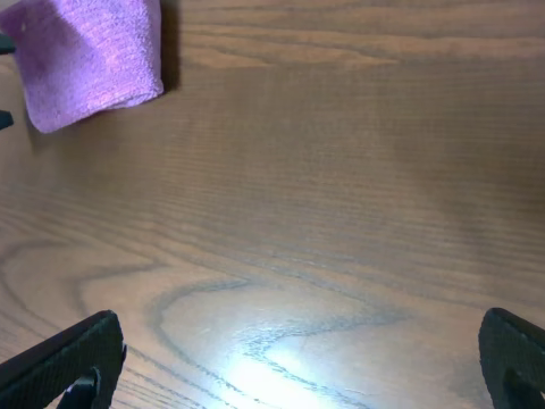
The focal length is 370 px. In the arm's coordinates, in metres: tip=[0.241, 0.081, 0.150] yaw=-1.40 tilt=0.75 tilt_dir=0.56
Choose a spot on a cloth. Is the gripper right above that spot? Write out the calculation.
Cloth: pixel (87, 40)
Spot straight below the gripper: (378, 314)
Gap right in the image ≈ -0.241 m
Gap up in the image ≈ 0.236 m
Image right, in the arm's axes = (cos(yaw), sin(yaw)) = (cos(-1.40), sin(-1.40)) = (0.170, -0.985)
Image up, in the arm's axes = (-sin(yaw), cos(yaw)) = (0.985, 0.170)
Move = gap right · image right + gap up · image up = -0.241 · (0.170, -0.985) + 0.236 · (0.985, 0.170) = (0.191, 0.278) m
New position = tip + move = (0.241, 0.081) + (0.191, 0.278) = (0.432, 0.359) m
Distance to move = √(0.191² + 0.278²) = 0.337 m
Lined up (within 0.02 m)? 0.337 ≥ 0.02, so no
